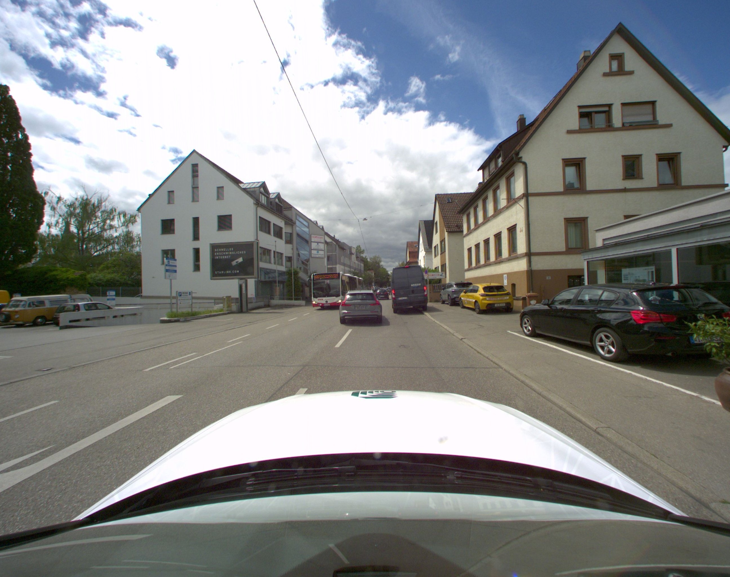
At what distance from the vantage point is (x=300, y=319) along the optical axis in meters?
14.8

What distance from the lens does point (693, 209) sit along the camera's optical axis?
6.08m

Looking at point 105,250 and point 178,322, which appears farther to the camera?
point 105,250

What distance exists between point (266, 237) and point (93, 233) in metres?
49.1

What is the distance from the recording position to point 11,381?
5.27 meters

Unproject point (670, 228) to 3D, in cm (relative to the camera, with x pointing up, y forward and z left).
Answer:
(139, 662, -729)

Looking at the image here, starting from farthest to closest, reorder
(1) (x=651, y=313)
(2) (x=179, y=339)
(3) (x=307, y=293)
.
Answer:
(3) (x=307, y=293) → (2) (x=179, y=339) → (1) (x=651, y=313)

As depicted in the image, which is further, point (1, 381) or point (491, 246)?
point (491, 246)

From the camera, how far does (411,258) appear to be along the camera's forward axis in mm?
71790

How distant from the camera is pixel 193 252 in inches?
1134

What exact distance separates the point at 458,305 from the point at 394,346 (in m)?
12.0

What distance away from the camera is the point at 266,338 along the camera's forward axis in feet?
29.9

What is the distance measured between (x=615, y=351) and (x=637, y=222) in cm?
475

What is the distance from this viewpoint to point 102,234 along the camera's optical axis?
51379 millimetres

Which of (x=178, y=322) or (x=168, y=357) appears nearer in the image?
(x=168, y=357)

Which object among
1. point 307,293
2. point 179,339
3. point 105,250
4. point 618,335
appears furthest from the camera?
point 105,250

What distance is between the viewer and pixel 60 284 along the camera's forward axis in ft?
98.0

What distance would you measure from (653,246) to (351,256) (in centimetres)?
6977

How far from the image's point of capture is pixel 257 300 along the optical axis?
24515 mm

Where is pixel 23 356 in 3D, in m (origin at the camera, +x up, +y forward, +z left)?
(-1.86, 7.38, 9.36)

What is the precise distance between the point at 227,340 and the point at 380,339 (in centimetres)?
508

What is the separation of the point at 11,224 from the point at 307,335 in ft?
142

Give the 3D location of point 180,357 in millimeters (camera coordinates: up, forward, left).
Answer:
(-1698, 6680, 4626)
